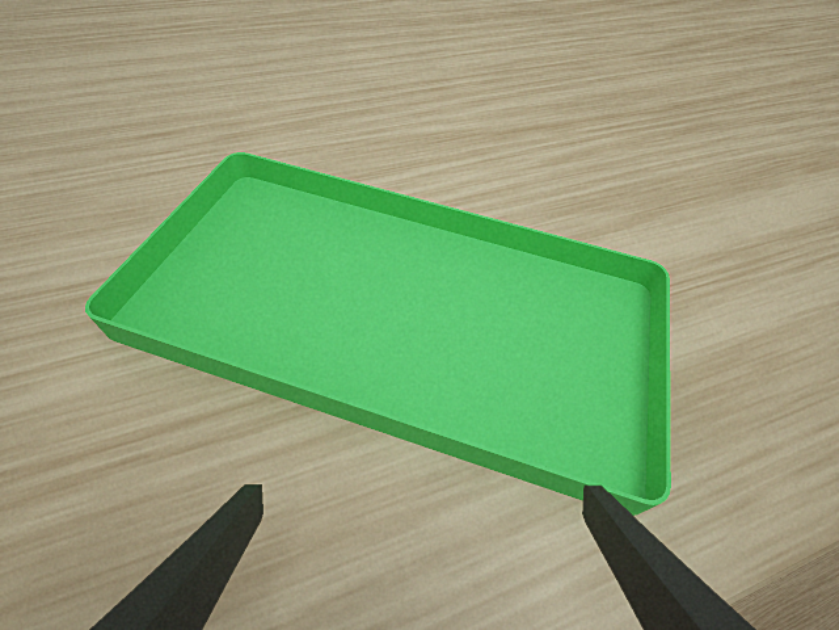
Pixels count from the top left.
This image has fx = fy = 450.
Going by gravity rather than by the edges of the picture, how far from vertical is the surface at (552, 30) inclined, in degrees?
90

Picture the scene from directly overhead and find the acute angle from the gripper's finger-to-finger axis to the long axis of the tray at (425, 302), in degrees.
18

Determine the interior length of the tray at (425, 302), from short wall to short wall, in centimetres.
23.8

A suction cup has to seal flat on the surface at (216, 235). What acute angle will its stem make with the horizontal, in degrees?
90

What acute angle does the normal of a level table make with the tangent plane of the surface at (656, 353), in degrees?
1

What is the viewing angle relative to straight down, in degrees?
36

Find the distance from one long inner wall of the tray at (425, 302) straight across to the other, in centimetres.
11.8

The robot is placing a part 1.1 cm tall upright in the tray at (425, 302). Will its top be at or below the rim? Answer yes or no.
yes

